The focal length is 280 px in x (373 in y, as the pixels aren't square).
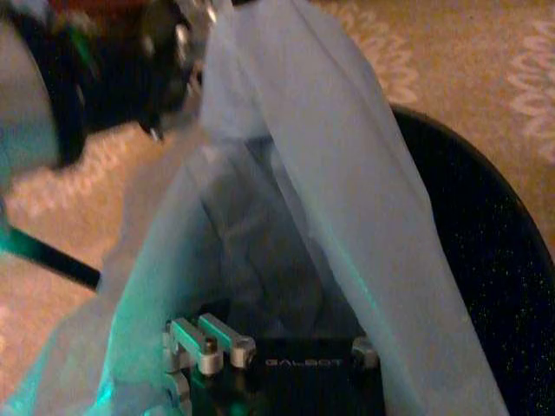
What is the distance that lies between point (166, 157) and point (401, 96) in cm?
48.2

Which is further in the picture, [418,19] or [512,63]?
[418,19]

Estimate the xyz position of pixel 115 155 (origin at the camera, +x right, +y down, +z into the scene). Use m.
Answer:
(-0.360, -0.097, 0.614)

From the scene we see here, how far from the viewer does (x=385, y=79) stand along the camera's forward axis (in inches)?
22.32

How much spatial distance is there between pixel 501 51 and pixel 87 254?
0.833 m

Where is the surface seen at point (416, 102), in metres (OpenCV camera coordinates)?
(0.258, -0.159, 0.532)

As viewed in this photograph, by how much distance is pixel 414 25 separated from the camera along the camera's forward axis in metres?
0.612

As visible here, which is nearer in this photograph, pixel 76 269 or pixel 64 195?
pixel 76 269

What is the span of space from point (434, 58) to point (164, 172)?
22.61 inches

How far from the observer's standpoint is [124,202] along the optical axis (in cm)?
55.7

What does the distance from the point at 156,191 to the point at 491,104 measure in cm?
63.6

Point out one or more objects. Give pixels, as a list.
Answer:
- bag [338, 191]

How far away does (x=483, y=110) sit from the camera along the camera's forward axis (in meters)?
0.499

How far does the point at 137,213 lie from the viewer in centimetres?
54.1

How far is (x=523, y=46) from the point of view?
0.538 meters

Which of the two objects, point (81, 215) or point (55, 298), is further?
point (81, 215)

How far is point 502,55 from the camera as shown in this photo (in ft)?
1.766

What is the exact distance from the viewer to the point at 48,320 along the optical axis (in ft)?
1.494
